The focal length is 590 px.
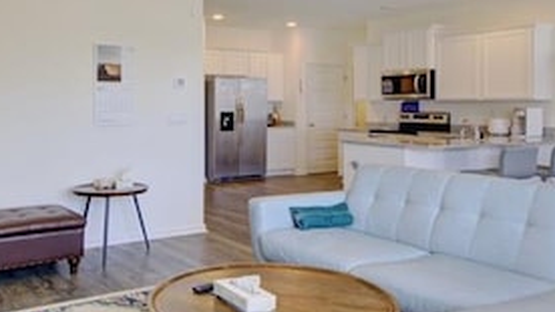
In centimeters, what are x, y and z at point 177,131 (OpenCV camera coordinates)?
(-95, -23, 545)

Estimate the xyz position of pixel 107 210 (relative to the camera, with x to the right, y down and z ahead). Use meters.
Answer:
(-1.43, 0.45, 4.80)

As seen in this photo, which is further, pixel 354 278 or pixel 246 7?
pixel 246 7

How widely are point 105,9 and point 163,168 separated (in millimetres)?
1518

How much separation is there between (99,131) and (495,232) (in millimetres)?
3209

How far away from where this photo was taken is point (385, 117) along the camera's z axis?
9.20 meters

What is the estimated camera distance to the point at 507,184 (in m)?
3.27

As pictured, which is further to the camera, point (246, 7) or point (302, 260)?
point (246, 7)

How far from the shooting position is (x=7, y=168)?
4.43m

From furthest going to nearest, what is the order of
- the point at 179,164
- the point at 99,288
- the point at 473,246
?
the point at 179,164 > the point at 99,288 > the point at 473,246

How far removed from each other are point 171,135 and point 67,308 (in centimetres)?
228

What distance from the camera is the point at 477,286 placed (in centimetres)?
274

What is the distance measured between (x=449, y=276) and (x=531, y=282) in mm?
336

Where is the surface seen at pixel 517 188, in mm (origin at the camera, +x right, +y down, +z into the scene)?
(1177, 155, 3203)

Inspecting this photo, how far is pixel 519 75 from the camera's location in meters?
7.17

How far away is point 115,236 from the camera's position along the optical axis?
507cm

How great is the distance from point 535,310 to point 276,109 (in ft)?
27.7

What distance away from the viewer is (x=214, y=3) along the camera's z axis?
7.40 metres

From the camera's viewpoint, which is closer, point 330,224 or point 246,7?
point 330,224

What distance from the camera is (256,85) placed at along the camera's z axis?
9.63 m

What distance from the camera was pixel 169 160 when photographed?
540 cm

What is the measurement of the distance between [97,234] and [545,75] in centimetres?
523

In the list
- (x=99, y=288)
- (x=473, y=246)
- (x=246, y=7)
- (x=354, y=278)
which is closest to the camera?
(x=354, y=278)
